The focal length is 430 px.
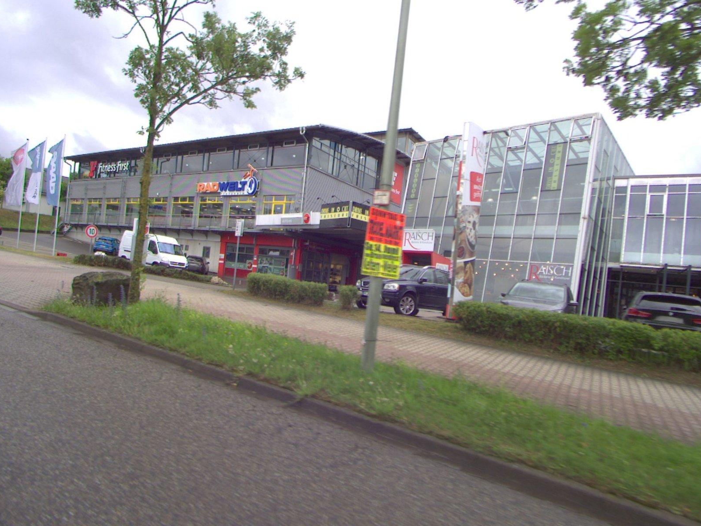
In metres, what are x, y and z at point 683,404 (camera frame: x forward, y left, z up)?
(6.77, -5.18, -2.12)

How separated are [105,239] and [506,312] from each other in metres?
40.8

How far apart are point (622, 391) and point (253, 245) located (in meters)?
32.3

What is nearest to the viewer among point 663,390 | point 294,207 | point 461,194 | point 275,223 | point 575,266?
point 663,390

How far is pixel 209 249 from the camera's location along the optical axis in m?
39.5

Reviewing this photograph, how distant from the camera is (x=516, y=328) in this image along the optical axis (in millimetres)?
10405

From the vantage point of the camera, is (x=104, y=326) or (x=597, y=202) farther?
(x=597, y=202)

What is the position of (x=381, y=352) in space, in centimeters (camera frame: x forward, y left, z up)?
(800, -58, -159)

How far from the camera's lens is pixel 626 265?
23.8 meters

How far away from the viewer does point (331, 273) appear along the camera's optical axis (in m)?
41.6

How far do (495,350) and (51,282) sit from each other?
12.4 metres

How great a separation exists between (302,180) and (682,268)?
2434 centimetres

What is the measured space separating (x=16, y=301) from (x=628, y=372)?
13.0 meters

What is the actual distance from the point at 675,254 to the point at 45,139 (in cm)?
3651

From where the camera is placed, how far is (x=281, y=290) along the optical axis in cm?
1418

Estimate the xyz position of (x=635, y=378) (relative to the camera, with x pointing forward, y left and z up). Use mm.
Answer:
(8366, -5491, -2139)

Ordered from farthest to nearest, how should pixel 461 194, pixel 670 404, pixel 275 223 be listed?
pixel 275 223
pixel 461 194
pixel 670 404

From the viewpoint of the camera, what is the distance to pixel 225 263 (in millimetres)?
38194

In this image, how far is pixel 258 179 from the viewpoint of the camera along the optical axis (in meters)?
36.5

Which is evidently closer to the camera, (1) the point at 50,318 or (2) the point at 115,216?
(1) the point at 50,318

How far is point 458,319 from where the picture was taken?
11171 mm

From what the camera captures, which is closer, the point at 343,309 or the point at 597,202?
the point at 343,309

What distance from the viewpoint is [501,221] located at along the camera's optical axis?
24.5 metres
